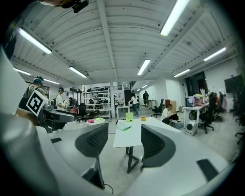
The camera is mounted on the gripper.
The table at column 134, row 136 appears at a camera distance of fifty-three centimetres.
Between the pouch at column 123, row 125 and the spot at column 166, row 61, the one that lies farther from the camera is the spot at column 166, row 61.
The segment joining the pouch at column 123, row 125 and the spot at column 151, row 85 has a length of five hundred eighteen centimetres.
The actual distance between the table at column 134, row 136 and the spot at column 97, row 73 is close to three hundred seventy-five centimetres.
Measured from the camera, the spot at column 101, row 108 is four hundred one centimetres away.
